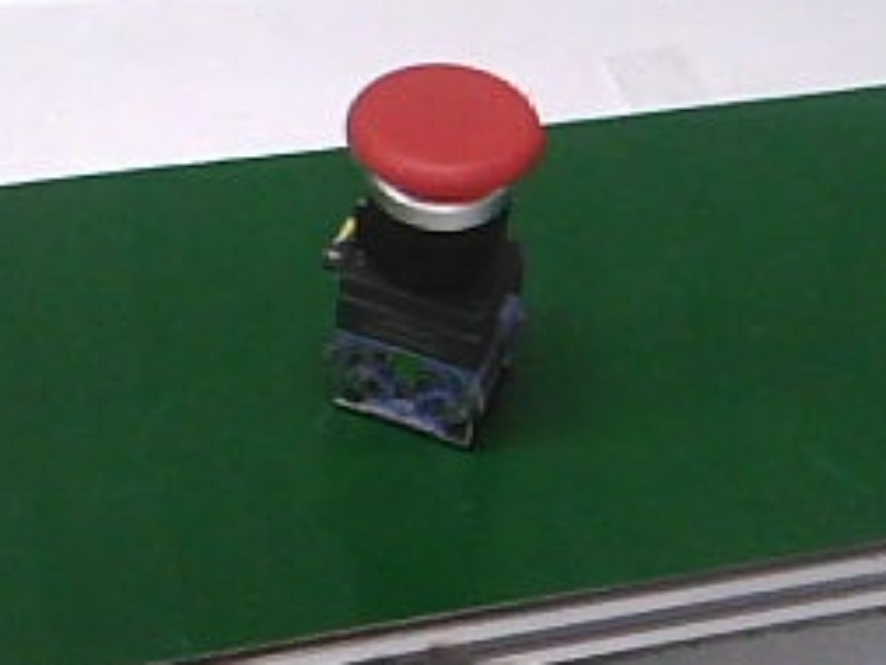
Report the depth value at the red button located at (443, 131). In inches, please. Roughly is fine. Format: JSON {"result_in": 13}
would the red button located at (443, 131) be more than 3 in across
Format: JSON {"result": false}
